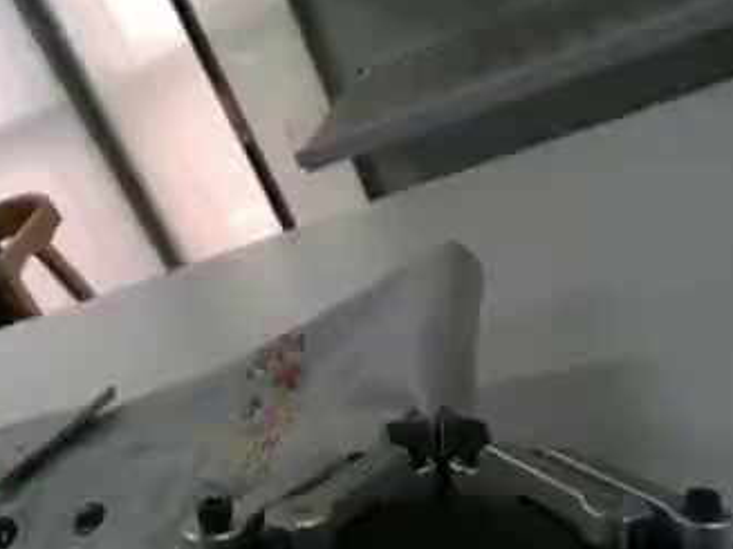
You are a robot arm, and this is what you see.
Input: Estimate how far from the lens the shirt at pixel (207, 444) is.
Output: Roughly 13.6 in.
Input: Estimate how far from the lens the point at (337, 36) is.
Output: Roughly 57.2 in.
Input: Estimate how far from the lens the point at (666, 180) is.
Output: Roughly 16.7 in.
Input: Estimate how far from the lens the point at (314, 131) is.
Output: Roughly 49.5 in.
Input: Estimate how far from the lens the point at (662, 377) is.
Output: Roughly 11.0 in.
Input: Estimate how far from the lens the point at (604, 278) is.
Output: Roughly 14.2 in.
